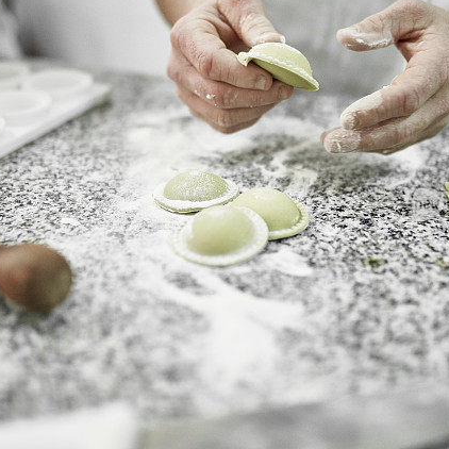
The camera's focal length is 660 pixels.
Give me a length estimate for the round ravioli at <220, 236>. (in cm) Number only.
6.7
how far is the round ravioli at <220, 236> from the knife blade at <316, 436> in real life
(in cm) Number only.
15.8
